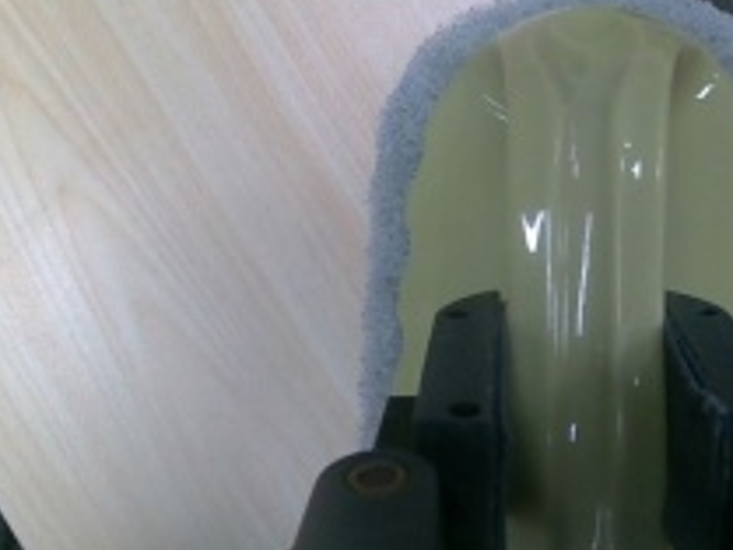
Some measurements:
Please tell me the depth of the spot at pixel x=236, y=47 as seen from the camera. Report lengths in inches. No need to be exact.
Approx. 9 in

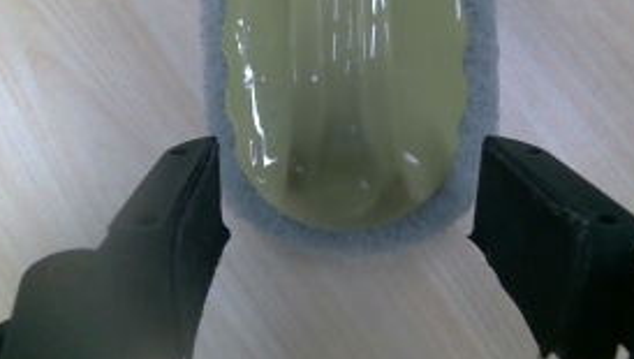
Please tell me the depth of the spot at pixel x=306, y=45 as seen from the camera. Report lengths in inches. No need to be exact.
Approx. 5 in

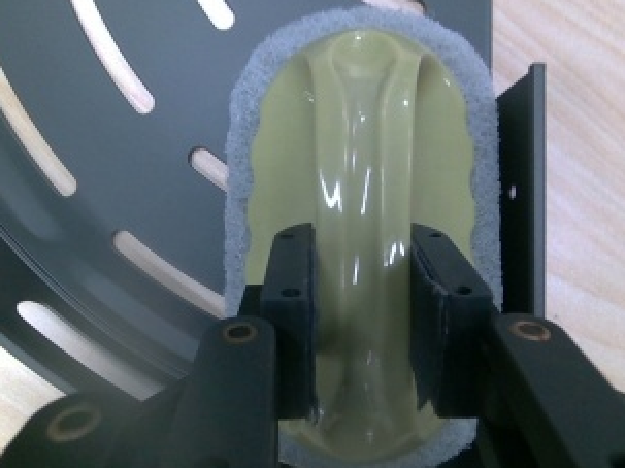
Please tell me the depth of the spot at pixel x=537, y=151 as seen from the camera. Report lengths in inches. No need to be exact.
Approx. 5 in

